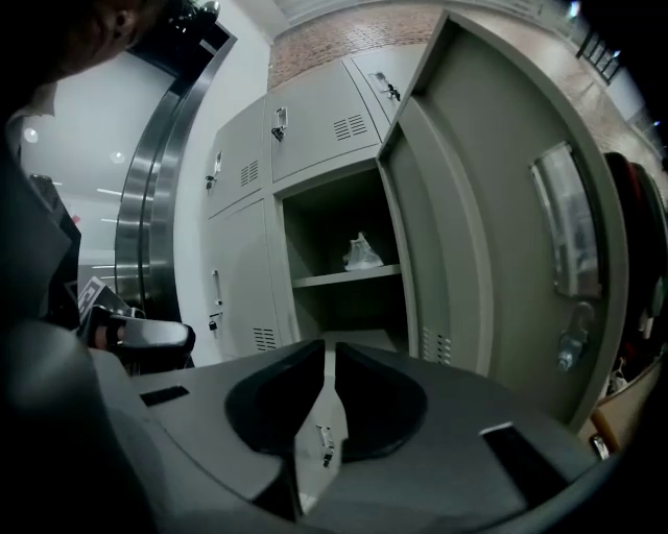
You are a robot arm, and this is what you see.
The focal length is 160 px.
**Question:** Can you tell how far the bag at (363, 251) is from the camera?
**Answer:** 36.3cm.

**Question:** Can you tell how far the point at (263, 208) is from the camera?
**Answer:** 35.2cm.

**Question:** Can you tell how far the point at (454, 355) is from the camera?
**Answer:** 14.7cm.

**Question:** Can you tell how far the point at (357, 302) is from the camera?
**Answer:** 66.5cm.

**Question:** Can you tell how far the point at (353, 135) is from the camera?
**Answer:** 27.6cm.

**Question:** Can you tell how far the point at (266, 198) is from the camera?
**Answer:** 34.9cm.

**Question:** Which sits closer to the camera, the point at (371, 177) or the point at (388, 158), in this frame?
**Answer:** The point at (388, 158).

